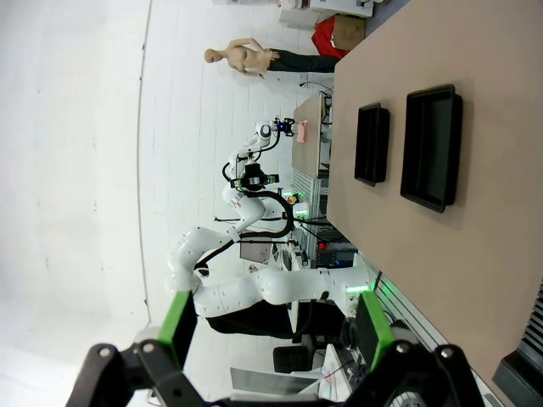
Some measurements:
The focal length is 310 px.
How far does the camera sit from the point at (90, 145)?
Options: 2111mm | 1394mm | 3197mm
3197mm
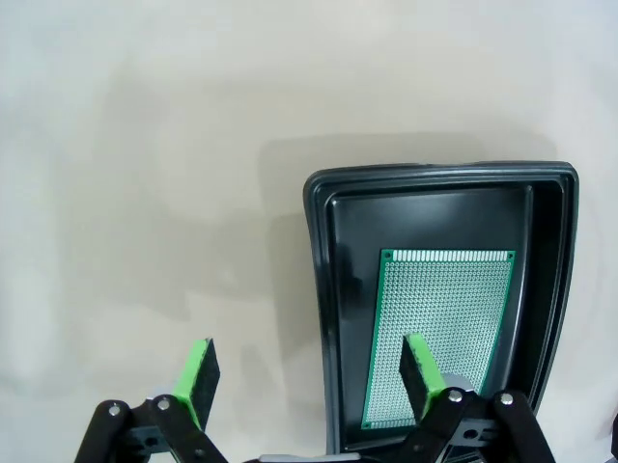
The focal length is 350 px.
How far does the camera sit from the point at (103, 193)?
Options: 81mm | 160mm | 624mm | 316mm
160mm
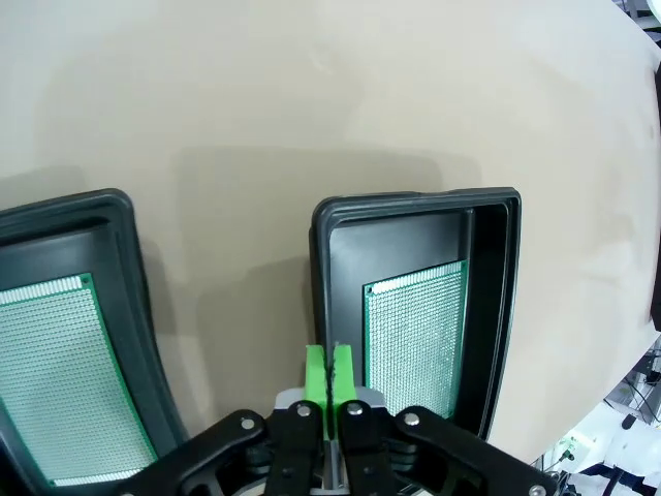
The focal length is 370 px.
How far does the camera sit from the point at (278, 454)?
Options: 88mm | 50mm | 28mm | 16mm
88mm
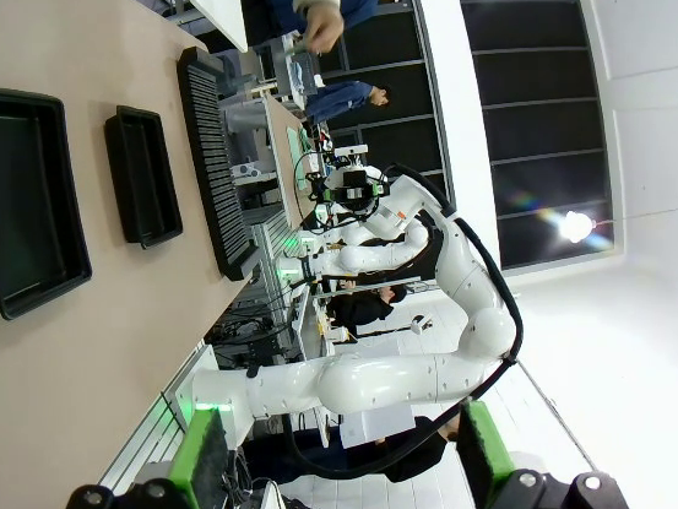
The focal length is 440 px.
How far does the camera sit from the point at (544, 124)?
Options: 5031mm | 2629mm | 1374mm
5031mm
